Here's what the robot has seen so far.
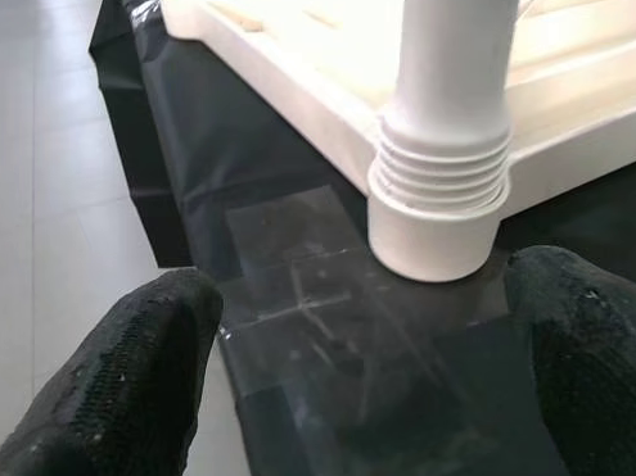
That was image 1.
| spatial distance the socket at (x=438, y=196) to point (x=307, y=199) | 8 cm |
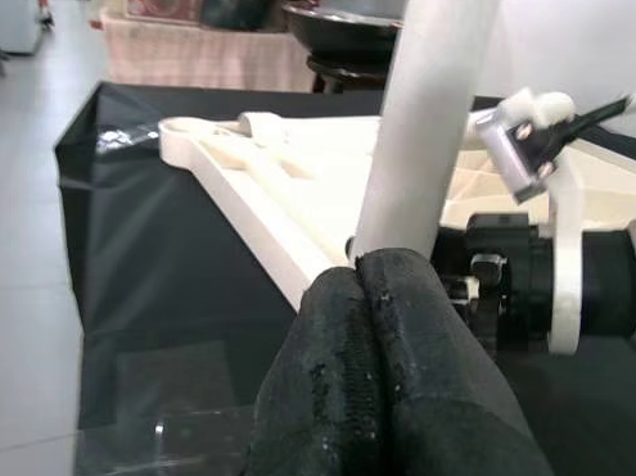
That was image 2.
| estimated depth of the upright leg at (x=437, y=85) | 18 cm |
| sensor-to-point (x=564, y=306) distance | 21 cm |
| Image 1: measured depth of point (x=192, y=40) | 41 cm |
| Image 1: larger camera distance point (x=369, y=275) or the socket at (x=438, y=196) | point (x=369, y=275) |
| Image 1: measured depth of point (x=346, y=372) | 18 cm |
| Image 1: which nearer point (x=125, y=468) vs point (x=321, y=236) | point (x=125, y=468) |
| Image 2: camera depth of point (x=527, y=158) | 21 cm |
